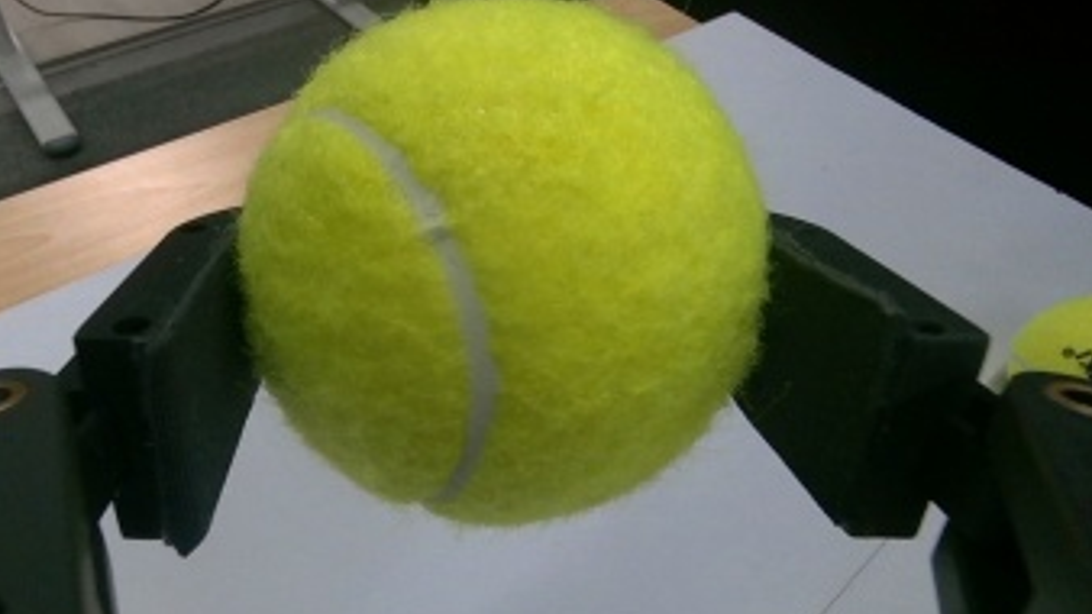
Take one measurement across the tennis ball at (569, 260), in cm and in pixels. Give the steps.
Physical span: about 6.8 cm
Endpoints: (240, 260), (764, 260)
Span in the image = 764 - 240 = 524 px
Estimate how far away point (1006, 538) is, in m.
0.070
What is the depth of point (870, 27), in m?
1.032
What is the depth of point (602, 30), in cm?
8.5
